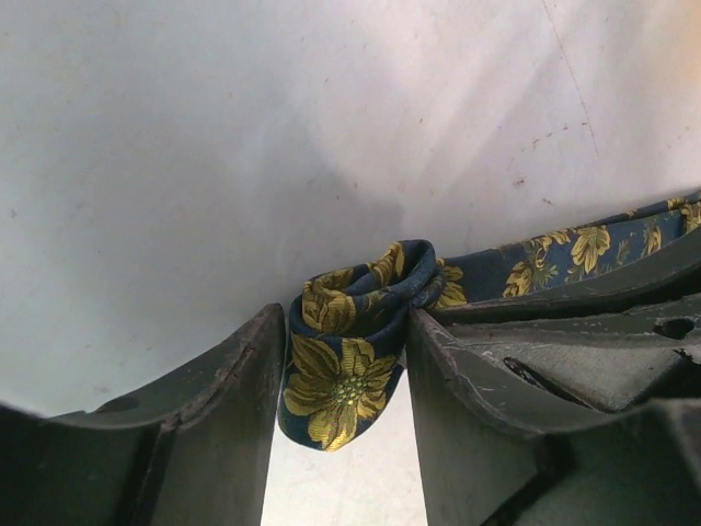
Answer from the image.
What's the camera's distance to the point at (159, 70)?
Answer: 0.114 meters.
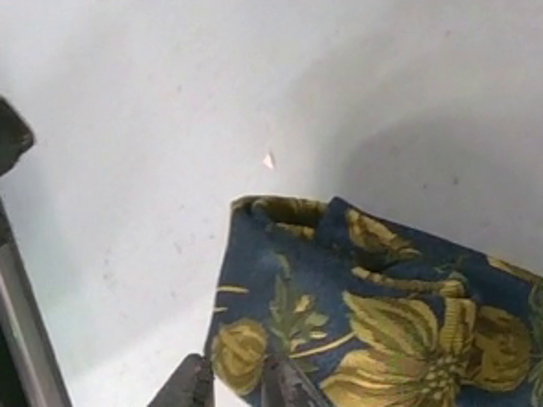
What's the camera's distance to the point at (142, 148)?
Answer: 0.264 meters.
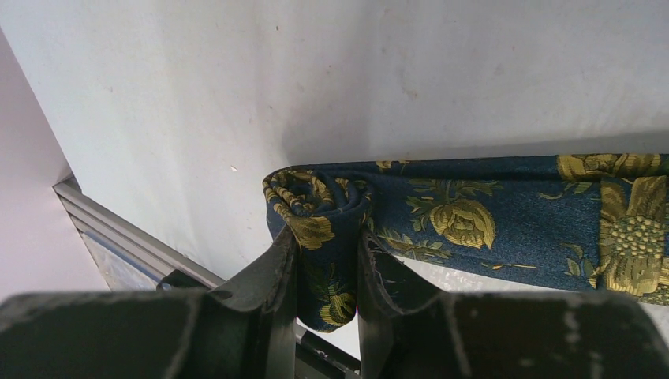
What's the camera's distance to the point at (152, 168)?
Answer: 0.261 meters.
